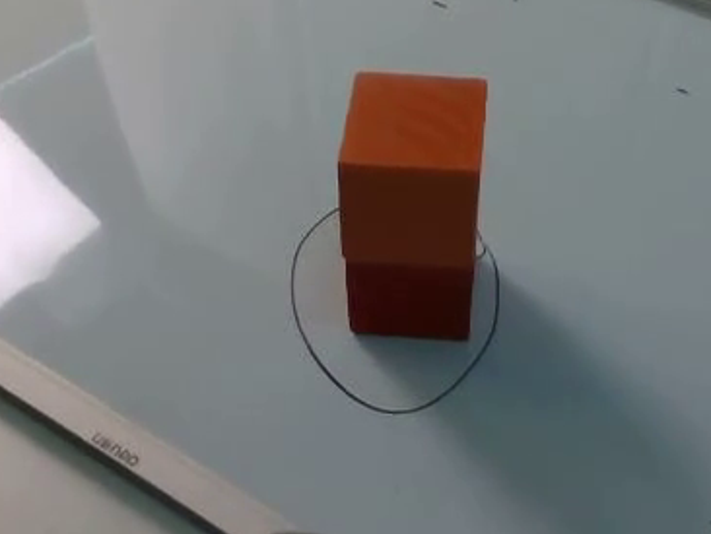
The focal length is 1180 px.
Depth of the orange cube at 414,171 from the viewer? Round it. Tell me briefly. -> Depth: 40 cm.
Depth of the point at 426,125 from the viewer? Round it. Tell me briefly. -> Depth: 41 cm.
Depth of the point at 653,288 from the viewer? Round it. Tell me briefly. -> Depth: 49 cm.
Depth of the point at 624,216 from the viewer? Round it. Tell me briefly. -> Depth: 52 cm.
